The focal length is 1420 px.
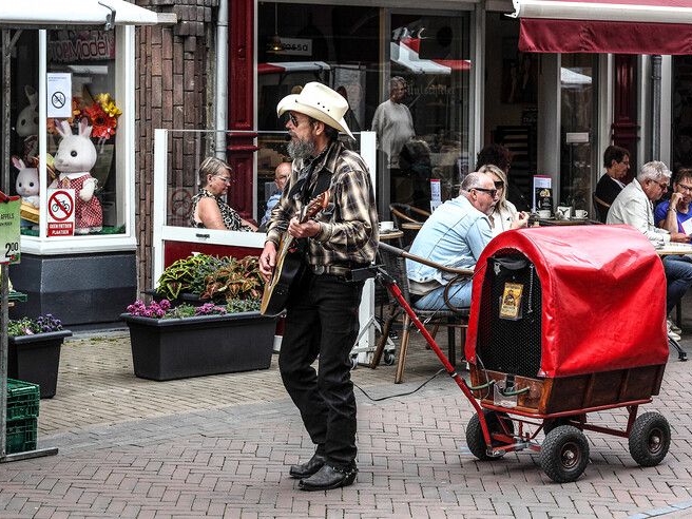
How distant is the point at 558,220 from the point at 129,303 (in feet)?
12.9

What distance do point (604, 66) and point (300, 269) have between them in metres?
8.81

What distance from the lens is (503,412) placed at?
7.01 meters

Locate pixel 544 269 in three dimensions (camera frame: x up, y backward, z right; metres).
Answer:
(-0.05, -6.62, 0.92)

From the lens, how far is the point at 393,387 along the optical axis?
9.09m

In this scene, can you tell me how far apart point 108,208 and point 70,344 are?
128 cm

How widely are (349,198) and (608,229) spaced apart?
1464mm

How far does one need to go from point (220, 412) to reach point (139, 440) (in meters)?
0.79

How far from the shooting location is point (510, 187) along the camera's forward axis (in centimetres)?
1369

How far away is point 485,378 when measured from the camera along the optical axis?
23.2ft

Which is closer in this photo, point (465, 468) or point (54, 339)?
point (465, 468)

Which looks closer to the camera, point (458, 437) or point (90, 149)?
point (458, 437)

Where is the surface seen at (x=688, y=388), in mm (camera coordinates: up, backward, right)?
(-838, -9239, 2219)

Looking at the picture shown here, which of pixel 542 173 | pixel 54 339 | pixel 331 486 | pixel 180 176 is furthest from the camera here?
pixel 542 173

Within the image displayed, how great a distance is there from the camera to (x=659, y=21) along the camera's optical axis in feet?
37.1

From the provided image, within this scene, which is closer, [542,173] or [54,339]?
[54,339]

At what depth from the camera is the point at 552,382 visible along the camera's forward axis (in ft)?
21.9

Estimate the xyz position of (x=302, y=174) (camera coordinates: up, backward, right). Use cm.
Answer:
(40, -665, -20)

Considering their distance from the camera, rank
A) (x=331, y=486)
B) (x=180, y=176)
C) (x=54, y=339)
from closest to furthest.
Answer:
1. (x=331, y=486)
2. (x=54, y=339)
3. (x=180, y=176)

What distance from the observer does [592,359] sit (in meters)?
6.76

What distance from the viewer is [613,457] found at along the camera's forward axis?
7312mm

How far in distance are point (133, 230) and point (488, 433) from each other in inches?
200

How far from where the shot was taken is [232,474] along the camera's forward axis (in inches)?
270
